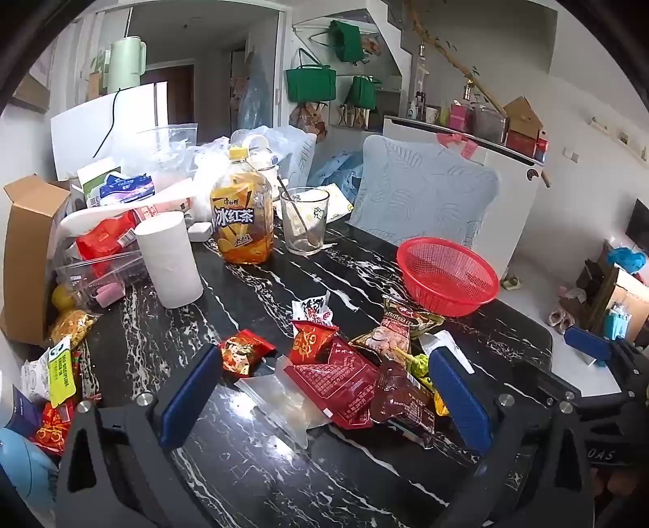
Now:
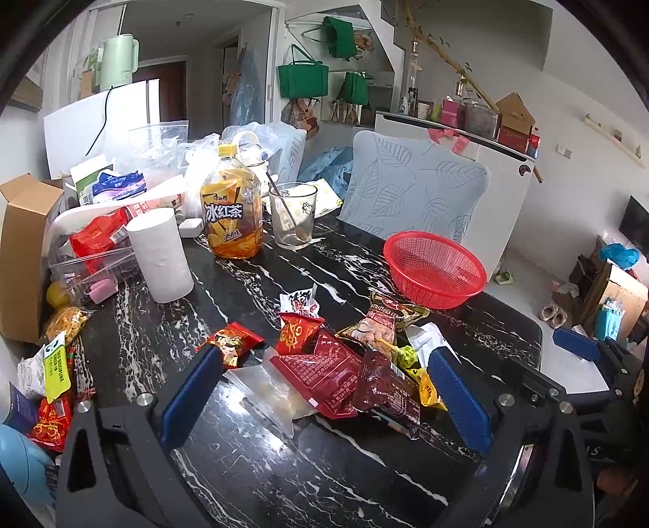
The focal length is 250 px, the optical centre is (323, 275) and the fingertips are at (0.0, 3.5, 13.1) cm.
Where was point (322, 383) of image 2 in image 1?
[338, 393]
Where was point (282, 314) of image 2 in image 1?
[295, 322]
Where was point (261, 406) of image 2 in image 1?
[274, 416]
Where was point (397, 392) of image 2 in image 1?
[413, 402]
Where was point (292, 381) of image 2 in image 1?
[307, 391]
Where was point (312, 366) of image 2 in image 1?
[328, 376]
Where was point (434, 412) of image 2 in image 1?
[448, 421]
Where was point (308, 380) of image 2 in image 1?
[324, 390]
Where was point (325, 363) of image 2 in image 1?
[341, 373]
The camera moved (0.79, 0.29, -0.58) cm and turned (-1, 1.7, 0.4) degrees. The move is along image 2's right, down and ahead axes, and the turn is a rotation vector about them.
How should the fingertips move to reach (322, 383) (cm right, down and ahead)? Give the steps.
In image 1: (338, 393)
Lens distortion: small
Corrected for the turn = (338, 393) rotated by (1, -1.7, -0.4) degrees = (331, 387)
Parallax in x = 331 - 322 = 9 px, too small to triangulate
Estimated depth ≈ 20.2 cm
Right of the camera ≈ -0.1 cm
Down from the camera ≈ 9.4 cm
Offset = (right, down, depth) - fingertips = (-0.1, 9.4, 20.2) - (0.0, 3.5, 13.1) = (-0.1, 5.9, 7.1) cm
Between the fingers? no
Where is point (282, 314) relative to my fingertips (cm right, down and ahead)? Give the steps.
In image 1: (295, 322)
Lens distortion: small
Corrected for the turn = (295, 322) rotated by (1, -1.7, -0.4) degrees = (288, 318)
Parallax in x = 288 - 282 = 6 px, too small to triangulate
Estimated depth ≈ 27.0 cm
Right of the camera ≈ -4.5 cm
Down from the camera ≈ 4.4 cm
Offset = (right, down, depth) - fingertips = (-4.5, 4.4, 27.0) - (0.0, 3.5, 13.1) = (-4.5, 0.9, 13.9) cm
Between the fingers? no
